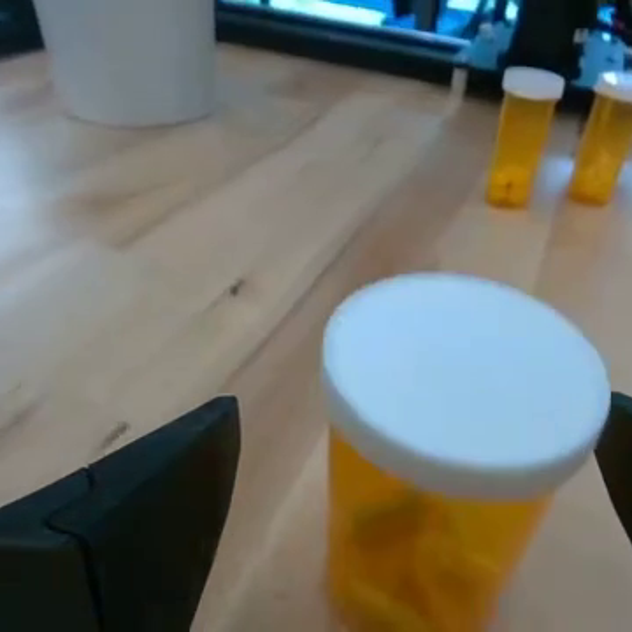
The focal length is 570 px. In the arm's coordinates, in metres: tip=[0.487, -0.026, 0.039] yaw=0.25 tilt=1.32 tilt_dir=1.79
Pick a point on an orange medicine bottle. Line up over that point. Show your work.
Orange medicine bottle: pixel (460, 460)
Where the gripper would land: (416, 420)
Gap right in the image ≈ 0.000 m
Gap up in the image ≈ -0.028 m
Image right, in the arm's axes = (cos(yaw), sin(yaw)) = (cos(0.25), sin(0.25)) = (0.969, 0.247)
Image up, in the arm's axes = (-sin(yaw), cos(yaw)) = (-0.247, 0.969)
Move = gap right × image right + gap up × image up = 0.000 × (0.969, 0.247) + (-0.028) × (-0.247, 0.969) = (0.007, -0.027) m
New position = tip + move = (0.487, -0.026) + (0.007, -0.027) = (0.494, -0.053) m
Distance to move = √(0.007² + (-0.027)²) = 0.028 m
Lined up already (within 0.02 m)? 0.028 ≥ 0.02, so no
